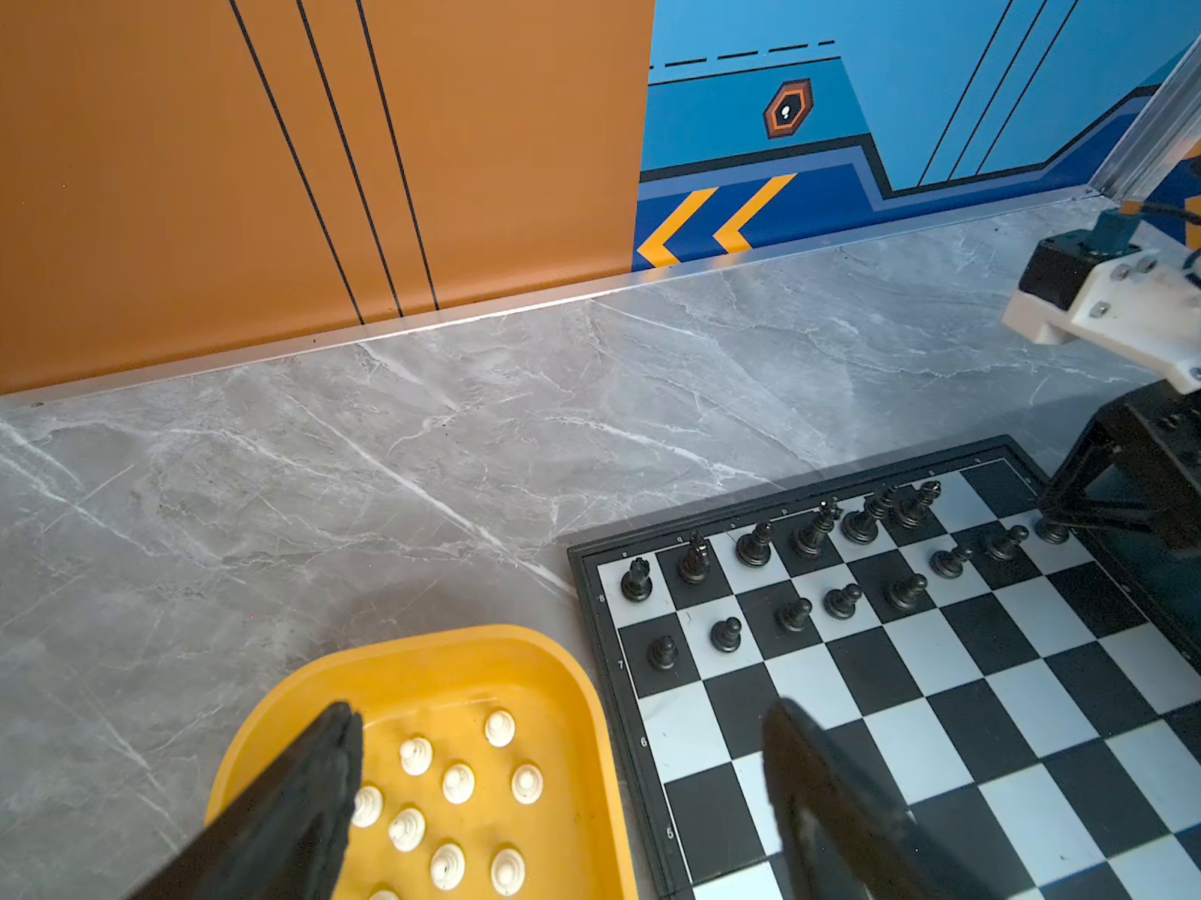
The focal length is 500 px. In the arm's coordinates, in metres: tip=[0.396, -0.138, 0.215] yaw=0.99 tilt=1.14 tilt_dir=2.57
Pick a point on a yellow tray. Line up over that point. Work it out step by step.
Yellow tray: pixel (426, 685)
Where the gripper would land: (562, 819)
Offset right in the image ~ -0.071 m
Offset up in the image ~ 0.053 m
Image right, in the arm's axes = (cos(yaw), sin(yaw)) = (cos(0.99), sin(0.99)) = (0.549, 0.836)
Image up, in the arm's axes = (-sin(yaw), cos(yaw)) = (-0.836, 0.549)
Move = offset right * image right + offset up * image up = -0.071 * (0.549, 0.836) + 0.053 * (-0.836, 0.549) = (-0.083, -0.030) m
Goal = tip + move = (0.396, -0.138) + (-0.083, -0.030) = (0.313, -0.168) m
Length of the move = sqrt((-0.083)**2 + (-0.030)**2) = 0.088 m
Lined up to begin with (within 0.02 m)? 0.088 >= 0.02, so no
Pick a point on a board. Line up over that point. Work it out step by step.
Board: pixel (1017, 704)
Where the gripper would land: (562, 819)
Offset right in the image ~ 0.231 m
Offset up in the image ~ 0.042 m
Image right, in the arm's axes = (cos(yaw), sin(yaw)) = (cos(0.99), sin(0.99)) = (0.549, 0.836)
Image up, in the arm's axes = (-sin(yaw), cos(yaw)) = (-0.836, 0.549)
Move = offset right * image right + offset up * image up = 0.231 * (0.549, 0.836) + 0.042 * (-0.836, 0.549) = (0.092, 0.216) m
Goal = tip + move = (0.396, -0.138) + (0.092, 0.216) = (0.488, 0.078) m
Length of the move = sqrt(0.092**2 + 0.216**2) = 0.235 m
Lined up to begin with (within 0.02 m)? 0.235 >= 0.02, so no
